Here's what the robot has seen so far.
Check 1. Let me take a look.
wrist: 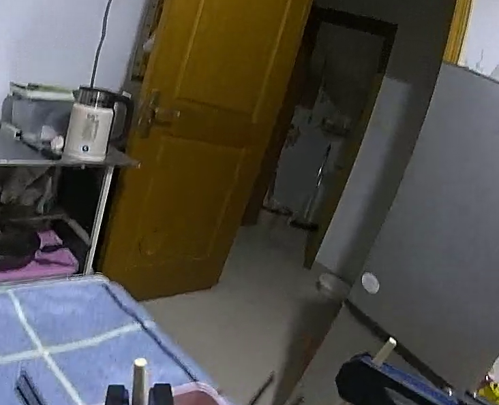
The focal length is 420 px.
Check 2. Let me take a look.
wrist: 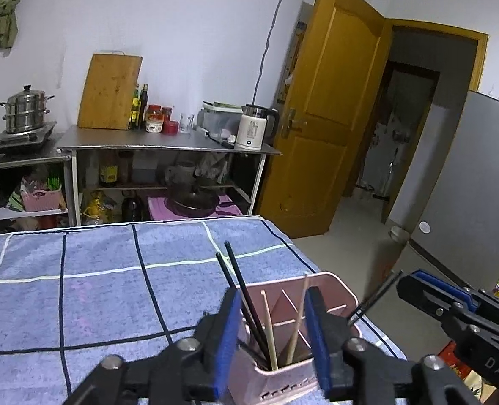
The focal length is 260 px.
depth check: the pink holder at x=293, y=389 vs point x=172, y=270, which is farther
point x=172, y=270
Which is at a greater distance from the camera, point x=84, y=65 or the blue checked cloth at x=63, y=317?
point x=84, y=65
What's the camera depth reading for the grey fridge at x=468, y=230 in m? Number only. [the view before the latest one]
1.01
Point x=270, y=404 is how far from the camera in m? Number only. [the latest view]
0.26
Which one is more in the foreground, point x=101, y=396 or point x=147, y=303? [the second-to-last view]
point x=101, y=396
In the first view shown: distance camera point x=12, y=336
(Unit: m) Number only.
0.46
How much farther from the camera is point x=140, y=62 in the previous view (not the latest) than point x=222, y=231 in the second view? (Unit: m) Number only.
1.07
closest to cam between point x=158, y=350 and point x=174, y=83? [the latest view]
point x=158, y=350
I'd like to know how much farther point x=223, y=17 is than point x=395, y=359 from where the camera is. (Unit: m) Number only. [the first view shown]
0.50
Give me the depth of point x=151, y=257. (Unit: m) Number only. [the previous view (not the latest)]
1.84
